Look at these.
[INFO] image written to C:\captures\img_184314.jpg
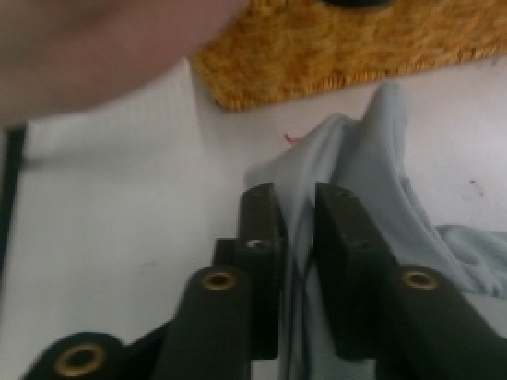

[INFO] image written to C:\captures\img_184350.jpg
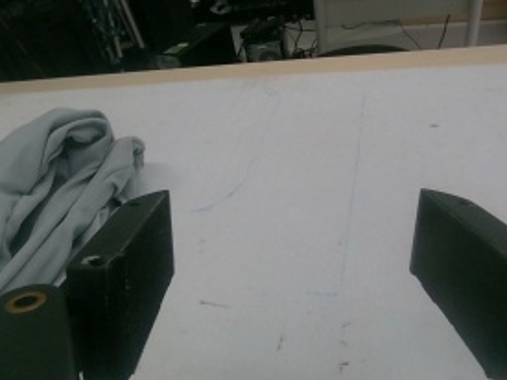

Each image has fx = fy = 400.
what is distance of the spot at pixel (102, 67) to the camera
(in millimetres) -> 2114
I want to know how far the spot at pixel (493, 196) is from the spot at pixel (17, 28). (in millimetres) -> 1903
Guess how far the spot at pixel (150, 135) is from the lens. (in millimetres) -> 346
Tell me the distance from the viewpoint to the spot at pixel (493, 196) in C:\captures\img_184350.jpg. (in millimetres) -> 215
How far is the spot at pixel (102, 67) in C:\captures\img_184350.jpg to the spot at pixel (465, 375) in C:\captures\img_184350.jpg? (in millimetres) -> 2268
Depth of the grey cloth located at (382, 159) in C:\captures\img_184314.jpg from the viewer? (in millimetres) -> 161
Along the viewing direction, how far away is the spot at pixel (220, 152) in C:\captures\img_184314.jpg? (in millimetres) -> 220
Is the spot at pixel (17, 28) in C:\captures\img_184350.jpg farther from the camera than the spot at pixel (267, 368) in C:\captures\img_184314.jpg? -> Yes.
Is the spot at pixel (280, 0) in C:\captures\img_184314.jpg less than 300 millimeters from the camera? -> Yes.
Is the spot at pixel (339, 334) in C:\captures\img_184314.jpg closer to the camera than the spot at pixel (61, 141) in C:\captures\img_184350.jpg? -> Yes.
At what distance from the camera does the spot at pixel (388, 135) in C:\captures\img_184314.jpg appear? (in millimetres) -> 163
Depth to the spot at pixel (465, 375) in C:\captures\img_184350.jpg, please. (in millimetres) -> 147
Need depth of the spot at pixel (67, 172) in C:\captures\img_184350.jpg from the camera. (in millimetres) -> 268
